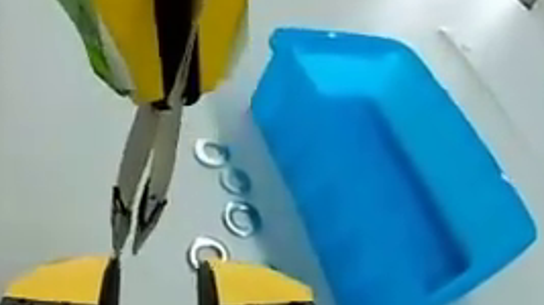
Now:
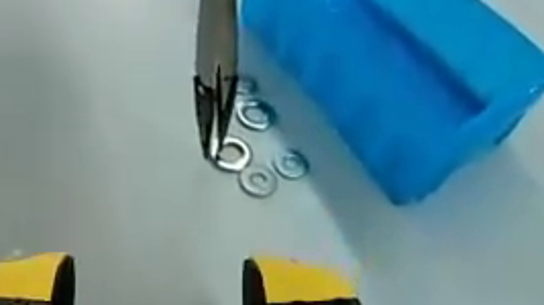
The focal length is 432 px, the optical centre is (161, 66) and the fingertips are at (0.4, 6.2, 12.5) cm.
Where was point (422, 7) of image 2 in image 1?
[429, 138]
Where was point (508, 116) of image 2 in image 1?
[483, 274]
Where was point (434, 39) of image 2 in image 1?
[433, 177]
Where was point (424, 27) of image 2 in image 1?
[426, 161]
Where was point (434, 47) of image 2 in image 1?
[431, 185]
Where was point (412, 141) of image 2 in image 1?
[387, 291]
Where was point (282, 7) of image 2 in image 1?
[291, 108]
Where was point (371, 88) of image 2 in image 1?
[360, 218]
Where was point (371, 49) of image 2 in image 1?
[370, 173]
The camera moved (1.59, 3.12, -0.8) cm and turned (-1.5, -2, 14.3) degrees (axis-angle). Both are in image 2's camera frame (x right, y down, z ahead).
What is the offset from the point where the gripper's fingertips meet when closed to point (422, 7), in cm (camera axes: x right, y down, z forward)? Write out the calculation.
In image 1: (429, 138)
Lens distortion: too large to triangulate
Depth by eye ≈ 24.2 cm
Right of the camera ≈ 17.0 cm
Down from the camera ≈ -3.8 cm
From the fingertips = (right, down, depth) − fingertips = (17.0, -3.8, 24.2) − (0.4, 6.2, 12.5) = (16.6, -10.0, 11.7) cm
If I closed now, would that point be between the fingertips? no
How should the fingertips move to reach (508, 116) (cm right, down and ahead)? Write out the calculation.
In image 1: (483, 274)
Lens distortion: too large to triangulate
Depth by eye ≈ 13.6 cm
Right of the camera ≈ 14.5 cm
Down from the camera ≈ 2.1 cm
From the fingertips = (right, down, depth) − fingertips = (14.5, 2.1, 13.6) − (0.4, 6.2, 12.5) = (14.1, -4.1, 1.1) cm
If I closed now, would that point be between the fingertips? no
